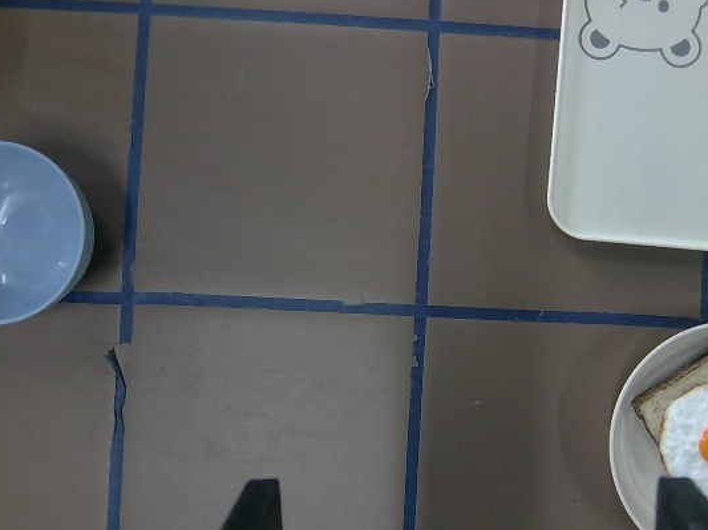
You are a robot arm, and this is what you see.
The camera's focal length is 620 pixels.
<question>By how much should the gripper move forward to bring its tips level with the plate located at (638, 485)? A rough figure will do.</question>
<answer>13 inches</answer>
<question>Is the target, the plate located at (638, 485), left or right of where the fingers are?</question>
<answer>Right</answer>
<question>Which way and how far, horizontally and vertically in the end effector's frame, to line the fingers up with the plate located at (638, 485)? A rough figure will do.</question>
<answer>Right by 7 inches, down by 6 inches</answer>
